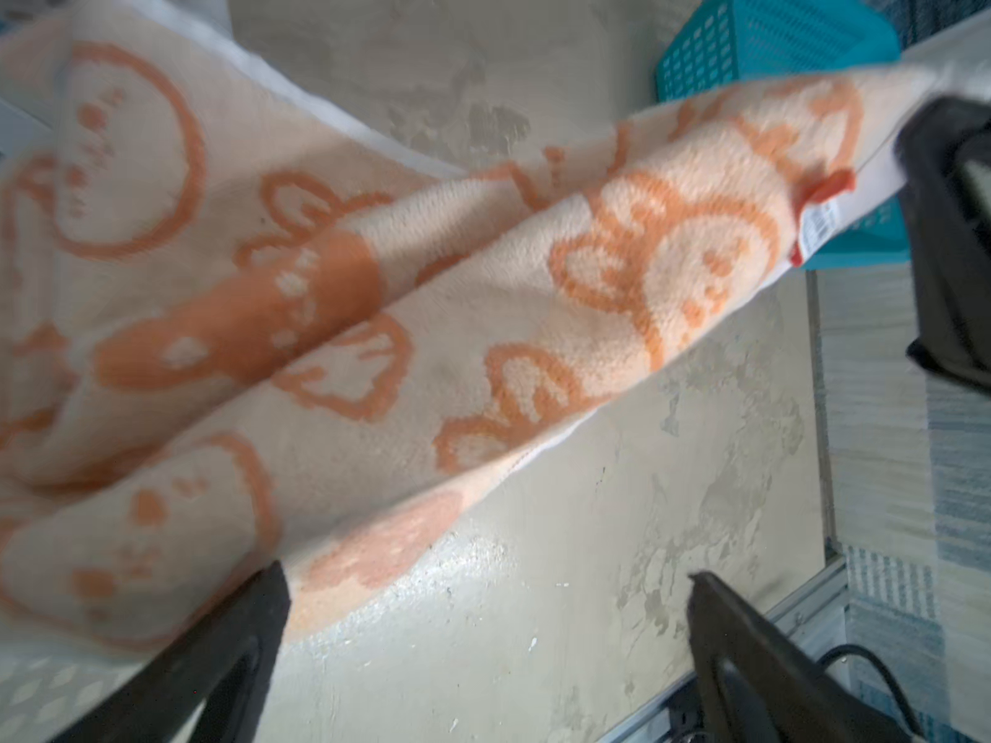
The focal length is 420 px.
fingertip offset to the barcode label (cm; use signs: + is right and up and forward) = 9.8, 6.9, 6.1
